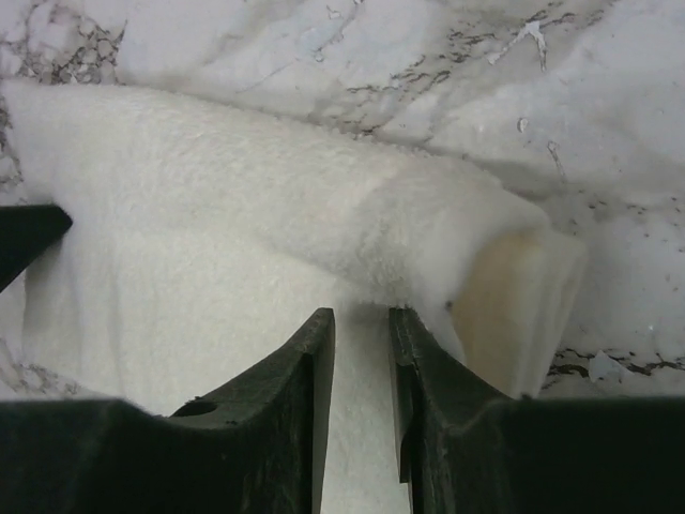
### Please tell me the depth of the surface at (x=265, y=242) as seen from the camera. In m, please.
0.177

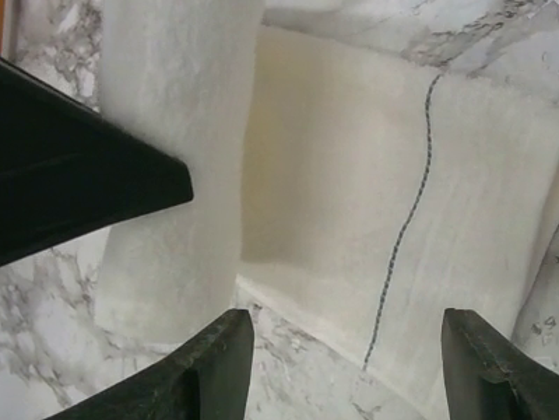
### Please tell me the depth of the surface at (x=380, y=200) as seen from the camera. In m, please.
0.303

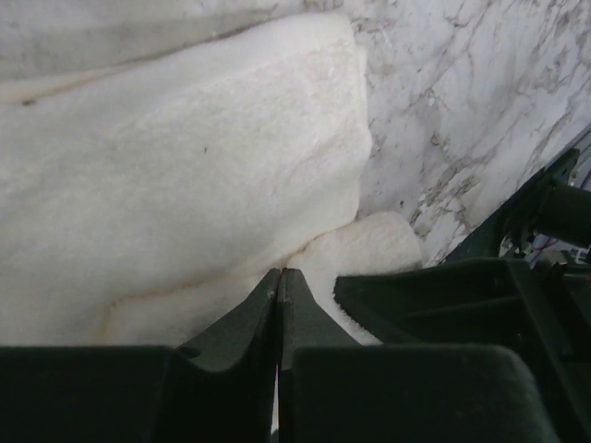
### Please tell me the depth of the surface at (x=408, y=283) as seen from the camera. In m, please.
0.186

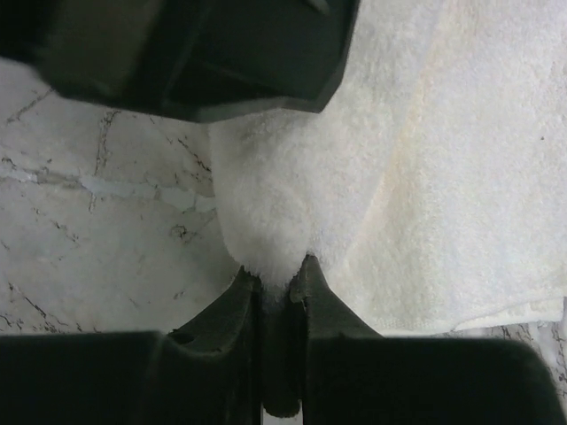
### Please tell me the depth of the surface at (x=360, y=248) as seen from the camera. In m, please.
0.157

